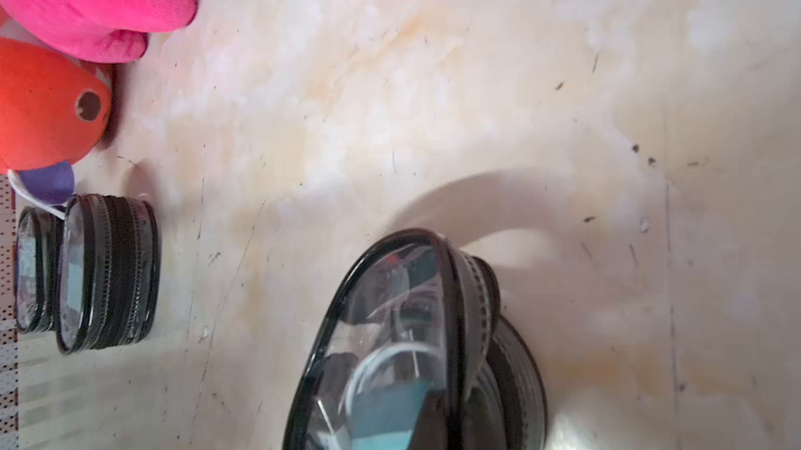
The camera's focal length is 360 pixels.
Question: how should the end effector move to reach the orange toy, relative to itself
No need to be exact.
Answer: Left: 284 mm / up: 45 mm / forward: 179 mm.

